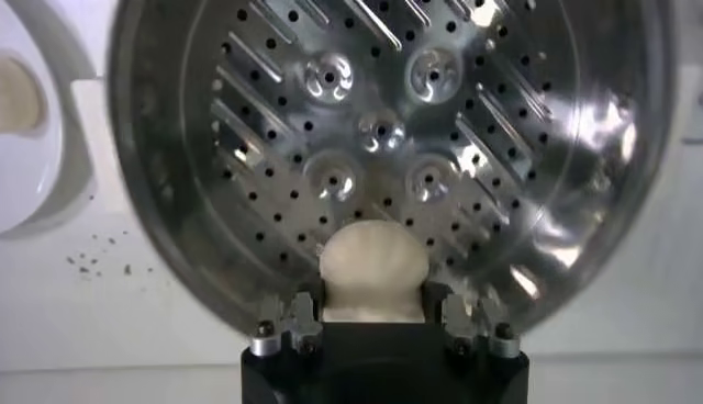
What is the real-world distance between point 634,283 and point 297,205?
1.541ft

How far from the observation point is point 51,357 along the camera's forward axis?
19.64 inches

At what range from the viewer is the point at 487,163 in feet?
0.879

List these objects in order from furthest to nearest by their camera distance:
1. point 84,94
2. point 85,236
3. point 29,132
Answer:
point 85,236
point 29,132
point 84,94

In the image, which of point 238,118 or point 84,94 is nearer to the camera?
point 84,94

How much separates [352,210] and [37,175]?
0.374m

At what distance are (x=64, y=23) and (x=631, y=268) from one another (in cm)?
71.3

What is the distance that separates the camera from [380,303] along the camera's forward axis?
8.61 inches

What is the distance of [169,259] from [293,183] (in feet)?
0.334

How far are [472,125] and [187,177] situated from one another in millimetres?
204

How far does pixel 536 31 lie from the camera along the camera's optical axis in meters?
0.239

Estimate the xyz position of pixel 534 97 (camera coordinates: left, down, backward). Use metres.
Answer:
(-0.126, -0.075, -0.253)

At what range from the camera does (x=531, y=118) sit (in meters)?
0.257

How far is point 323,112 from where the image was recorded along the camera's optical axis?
25.5 centimetres

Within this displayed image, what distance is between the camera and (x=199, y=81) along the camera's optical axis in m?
0.240

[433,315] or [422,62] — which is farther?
[422,62]

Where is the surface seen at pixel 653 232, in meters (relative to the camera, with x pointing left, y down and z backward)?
(-0.373, 0.036, -0.447)

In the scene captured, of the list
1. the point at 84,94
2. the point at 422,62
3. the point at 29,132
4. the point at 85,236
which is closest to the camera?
the point at 84,94

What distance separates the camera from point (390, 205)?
0.278 meters

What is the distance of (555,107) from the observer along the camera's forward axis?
0.253 metres

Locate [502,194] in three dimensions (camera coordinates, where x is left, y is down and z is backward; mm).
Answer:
(-113, -7, -276)

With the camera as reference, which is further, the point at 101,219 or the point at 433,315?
the point at 101,219

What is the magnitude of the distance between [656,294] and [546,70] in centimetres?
41.7
